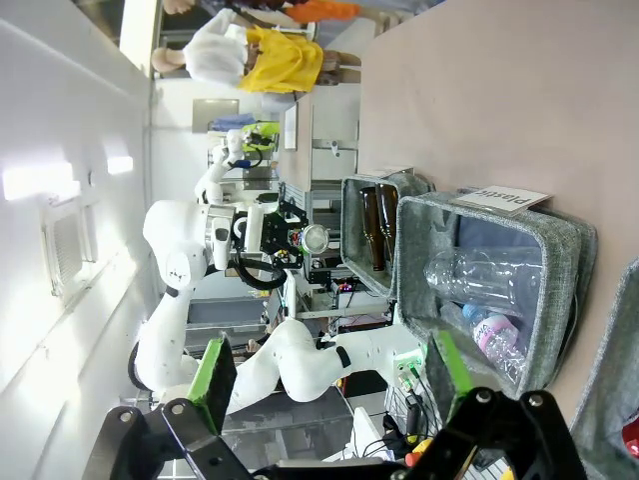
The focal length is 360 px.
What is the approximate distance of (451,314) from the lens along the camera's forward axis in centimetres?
57.5

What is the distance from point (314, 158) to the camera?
87.13 inches

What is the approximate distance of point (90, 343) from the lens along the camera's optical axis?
257.1 cm

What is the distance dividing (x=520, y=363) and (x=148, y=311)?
4850 millimetres

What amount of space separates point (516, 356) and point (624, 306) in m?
0.195

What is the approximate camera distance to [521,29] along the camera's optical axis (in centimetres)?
36.9

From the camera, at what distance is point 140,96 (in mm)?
4266

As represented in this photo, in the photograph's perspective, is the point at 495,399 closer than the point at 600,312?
Yes

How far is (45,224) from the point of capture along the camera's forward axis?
2.023 m

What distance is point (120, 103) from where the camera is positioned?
3.528 m

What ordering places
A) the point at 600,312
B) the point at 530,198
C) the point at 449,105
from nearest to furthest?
the point at 600,312 < the point at 530,198 < the point at 449,105

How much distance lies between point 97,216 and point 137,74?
231.4 centimetres

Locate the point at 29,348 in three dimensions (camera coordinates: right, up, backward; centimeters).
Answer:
(-180.2, -62.8, -166.3)

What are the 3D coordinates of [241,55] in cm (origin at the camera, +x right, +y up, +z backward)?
(-49.7, 120.3, -202.5)

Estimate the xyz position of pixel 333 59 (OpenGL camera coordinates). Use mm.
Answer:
(91, 1239, -2180)

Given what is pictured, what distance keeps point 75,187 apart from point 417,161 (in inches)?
114.17

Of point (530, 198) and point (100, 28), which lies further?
point (100, 28)

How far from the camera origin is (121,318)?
3.441 meters

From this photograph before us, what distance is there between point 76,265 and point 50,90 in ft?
4.615

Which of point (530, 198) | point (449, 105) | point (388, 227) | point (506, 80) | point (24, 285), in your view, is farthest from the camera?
point (24, 285)

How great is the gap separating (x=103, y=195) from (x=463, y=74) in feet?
11.719

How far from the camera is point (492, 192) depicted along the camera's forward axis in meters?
0.441

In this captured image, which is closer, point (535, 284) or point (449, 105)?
point (535, 284)
